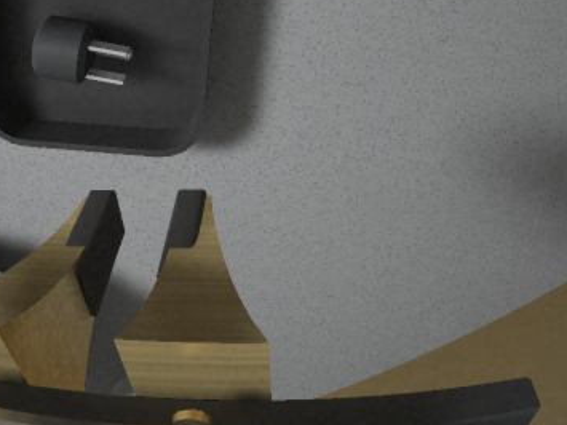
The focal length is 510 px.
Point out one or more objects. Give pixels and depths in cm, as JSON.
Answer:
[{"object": "tray", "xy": [120, 10], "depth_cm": 19.0}, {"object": "charger", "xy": [72, 51], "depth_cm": 17.5}]

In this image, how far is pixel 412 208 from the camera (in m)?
0.28

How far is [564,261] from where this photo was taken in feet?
1.07

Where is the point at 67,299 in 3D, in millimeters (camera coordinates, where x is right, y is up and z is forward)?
(-37, -16, 81)

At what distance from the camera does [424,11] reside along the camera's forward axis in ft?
0.67

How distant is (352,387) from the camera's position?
178.0cm

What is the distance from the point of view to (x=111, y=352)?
0.36 metres

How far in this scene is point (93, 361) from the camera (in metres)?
0.36

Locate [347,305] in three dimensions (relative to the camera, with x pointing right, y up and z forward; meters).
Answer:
(0.042, -0.062, 0.332)

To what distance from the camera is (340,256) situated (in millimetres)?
300

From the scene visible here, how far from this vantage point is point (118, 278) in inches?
11.86
